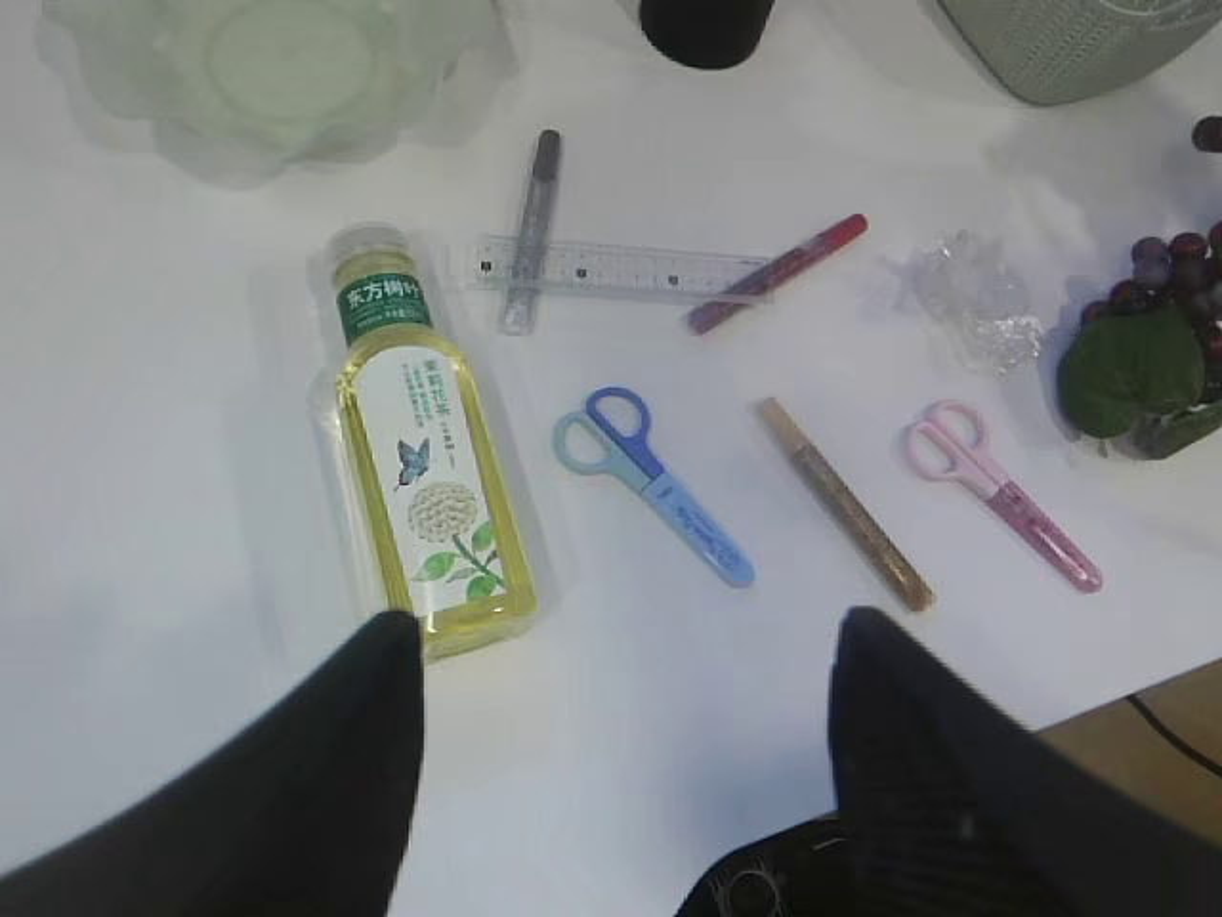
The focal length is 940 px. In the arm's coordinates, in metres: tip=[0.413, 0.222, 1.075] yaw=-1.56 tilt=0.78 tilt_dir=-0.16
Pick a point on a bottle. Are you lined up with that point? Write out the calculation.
Bottle: at (430, 476)
Where the gripper would land if it went straight down: (493, 776)
Error right in the picture ≈ -0.037 m
Error up in the picture ≈ 0.113 m
Picture right, in the arm's axes = (cos(yaw), sin(yaw)) = (cos(-1.56), sin(-1.56)) = (0.011, -1.000)
Picture up, in the arm's axes = (-sin(yaw), cos(yaw)) = (1.000, 0.011)
Move = error right * picture right + error up * picture up = -0.037 * (0.011, -1.000) + 0.113 * (1.000, 0.011) = (0.113, 0.038) m
Target = tip + move = (0.413, 0.222) + (0.113, 0.038) = (0.526, 0.260) m
Length of the move = sqrt(0.113^2 + 0.038^2) = 0.119 m
Lined up (within 0.02 m)? 0.119 >= 0.02, so no
